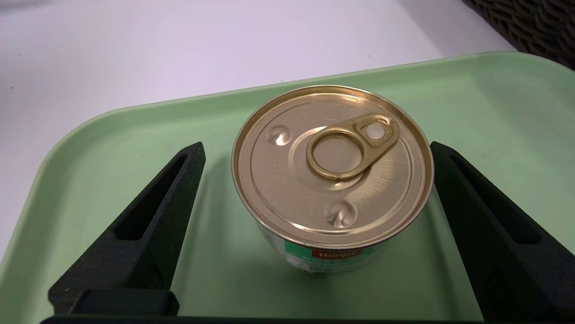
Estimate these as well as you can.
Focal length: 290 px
If I'm looking through this camera, how far away is the gold pull-tab lid at 372,128? -> approximately 11 centimeters
From the camera's point of view, which is nearer: the tray at 488,101 or the can at 332,160? -> the can
Please tell me how long the gold pull-tab lid at 372,128 is. -> approximately 3 centimeters
Camera-to-dark basket at 533,23 range? -> approximately 17 centimeters
